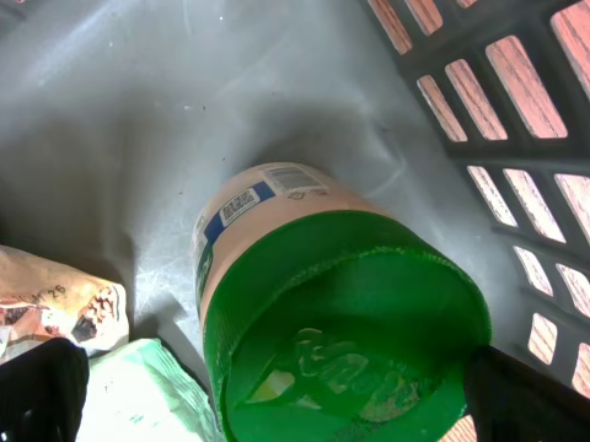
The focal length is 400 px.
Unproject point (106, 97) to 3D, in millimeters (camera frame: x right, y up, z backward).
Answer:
(-79, 51, -161)

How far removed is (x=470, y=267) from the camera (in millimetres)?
171

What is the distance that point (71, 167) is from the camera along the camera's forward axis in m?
0.17

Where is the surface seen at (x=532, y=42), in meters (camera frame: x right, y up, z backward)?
(0.048, 0.036, -0.082)

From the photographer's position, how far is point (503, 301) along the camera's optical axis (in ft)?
0.55

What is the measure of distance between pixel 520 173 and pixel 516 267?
0.05 metres

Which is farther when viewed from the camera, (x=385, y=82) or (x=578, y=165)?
(x=385, y=82)

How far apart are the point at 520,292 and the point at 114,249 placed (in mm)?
171

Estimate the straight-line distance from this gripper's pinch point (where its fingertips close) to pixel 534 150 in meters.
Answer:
0.09

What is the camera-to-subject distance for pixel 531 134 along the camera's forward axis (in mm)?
101

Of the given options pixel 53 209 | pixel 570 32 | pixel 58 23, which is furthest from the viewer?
pixel 53 209

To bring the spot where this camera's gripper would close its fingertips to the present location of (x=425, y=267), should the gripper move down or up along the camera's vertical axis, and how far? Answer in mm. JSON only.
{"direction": "up", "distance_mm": 24}

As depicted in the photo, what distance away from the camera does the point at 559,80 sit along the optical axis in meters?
0.08

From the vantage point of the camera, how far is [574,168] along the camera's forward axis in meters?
0.10

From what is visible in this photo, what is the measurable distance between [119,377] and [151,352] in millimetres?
16

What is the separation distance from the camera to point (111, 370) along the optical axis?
16.6cm

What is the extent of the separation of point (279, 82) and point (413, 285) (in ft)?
0.35

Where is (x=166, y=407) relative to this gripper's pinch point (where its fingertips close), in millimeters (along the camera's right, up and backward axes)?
(-50, -47, -75)

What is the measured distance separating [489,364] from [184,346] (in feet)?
0.47

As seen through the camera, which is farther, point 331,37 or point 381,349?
point 331,37

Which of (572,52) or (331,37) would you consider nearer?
(572,52)

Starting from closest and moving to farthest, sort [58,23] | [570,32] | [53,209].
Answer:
[570,32], [58,23], [53,209]

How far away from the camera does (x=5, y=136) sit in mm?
165

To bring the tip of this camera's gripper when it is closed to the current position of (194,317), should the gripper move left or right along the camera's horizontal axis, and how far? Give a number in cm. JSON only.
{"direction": "left", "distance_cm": 4.1}

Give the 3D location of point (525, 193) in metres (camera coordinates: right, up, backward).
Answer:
(0.068, 0.008, -0.121)

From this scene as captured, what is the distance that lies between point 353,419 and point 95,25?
0.17 meters

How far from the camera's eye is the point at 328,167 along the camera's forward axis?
166 millimetres
